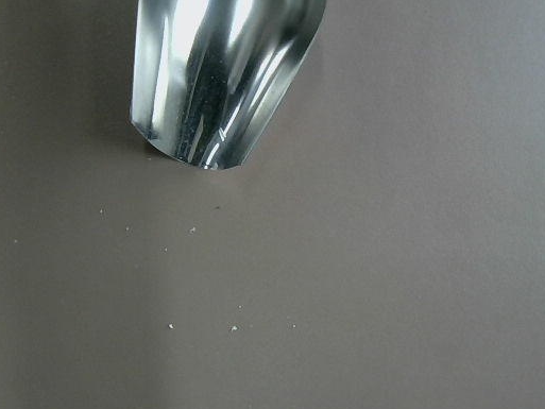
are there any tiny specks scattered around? yes, there are a few tiny specks lying about.
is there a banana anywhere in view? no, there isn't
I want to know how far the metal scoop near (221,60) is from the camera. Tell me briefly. 28 cm, roughly.
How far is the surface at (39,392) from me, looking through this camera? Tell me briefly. 31 cm.
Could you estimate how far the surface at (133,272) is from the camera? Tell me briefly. The camera is 31 cm from the surface at (133,272).
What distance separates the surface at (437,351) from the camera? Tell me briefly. Roughly 32 cm.
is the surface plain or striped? it's plain.
